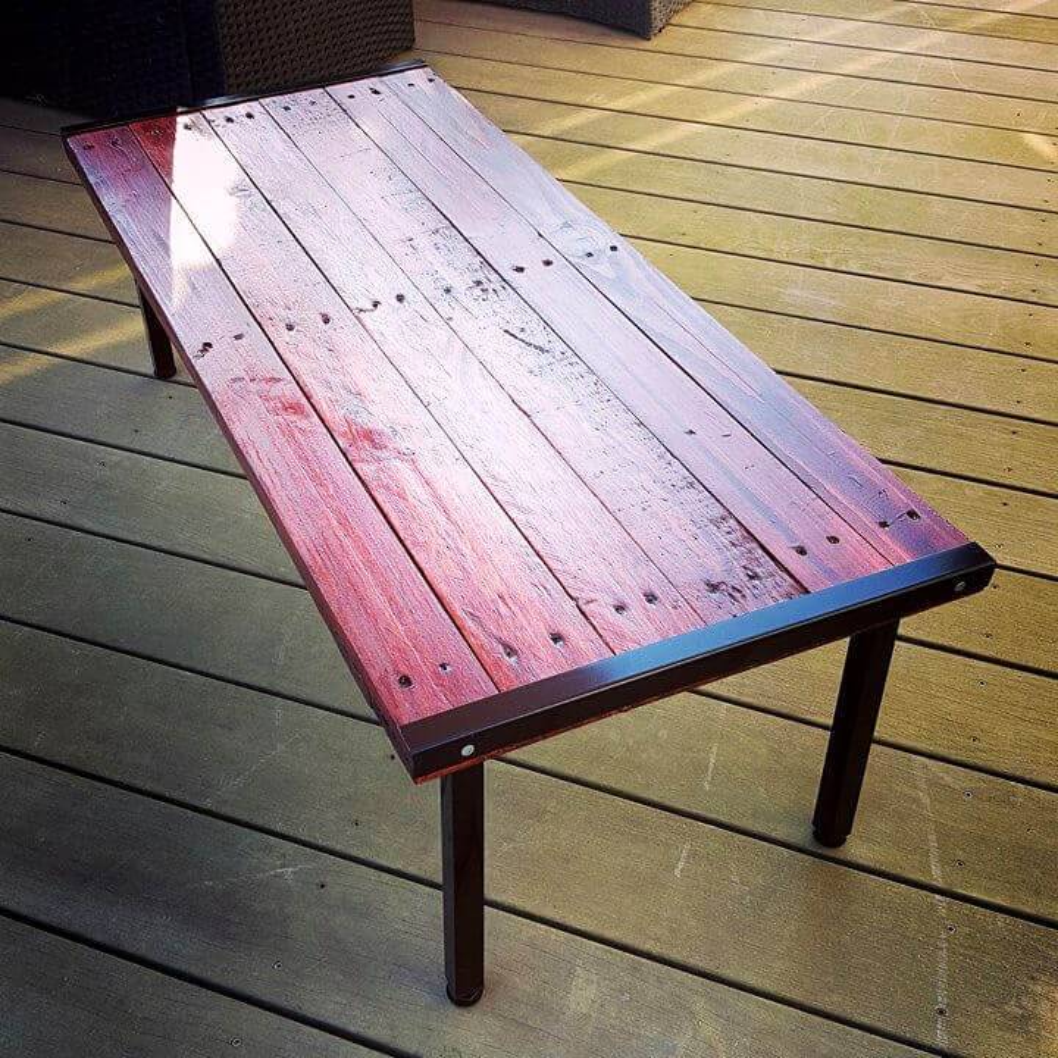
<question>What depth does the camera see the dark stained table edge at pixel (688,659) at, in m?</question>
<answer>It's about 1.936m away.</answer>
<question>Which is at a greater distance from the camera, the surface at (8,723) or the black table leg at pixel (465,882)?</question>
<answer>The surface at (8,723) is the more distant one.</answer>
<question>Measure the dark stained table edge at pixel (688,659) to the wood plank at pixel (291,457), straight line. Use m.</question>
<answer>The distance is about 0.491m.</answer>
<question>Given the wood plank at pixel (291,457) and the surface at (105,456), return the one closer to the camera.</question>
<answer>That's the wood plank at pixel (291,457).</answer>
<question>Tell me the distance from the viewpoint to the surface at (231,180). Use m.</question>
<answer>I'd say 2.688m.</answer>
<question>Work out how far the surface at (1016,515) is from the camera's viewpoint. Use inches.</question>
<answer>That's 110.5in.</answer>
